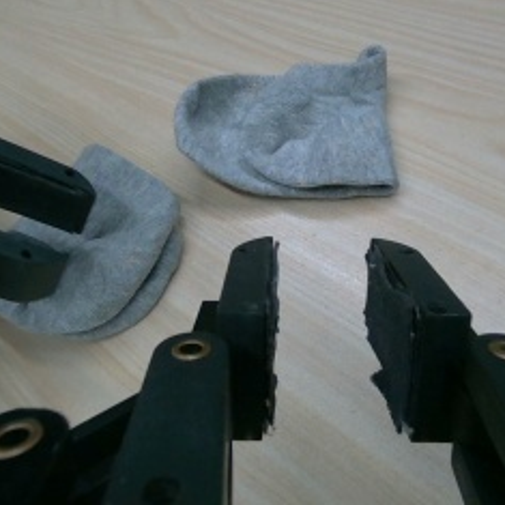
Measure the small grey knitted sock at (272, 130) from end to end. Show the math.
Physical size ~ 8.9 cm
Edge pixels: (178, 139), (385, 120)
Size in the image = sqrt((385 - 178)**2 + (139 - 120)**2) = 208 px
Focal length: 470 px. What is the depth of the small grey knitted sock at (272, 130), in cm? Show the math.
Distance = focal length * physical size / size in the image = 470 * 8.9 / 208 = 20.1 cm
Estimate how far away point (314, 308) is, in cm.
17.0
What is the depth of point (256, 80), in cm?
22.7
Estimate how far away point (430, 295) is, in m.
0.07
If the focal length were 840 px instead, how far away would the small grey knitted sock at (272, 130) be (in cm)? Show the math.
Distance = focal length * physical size / size in the image = 840 * 8.9 / 208 = 35.9 cm
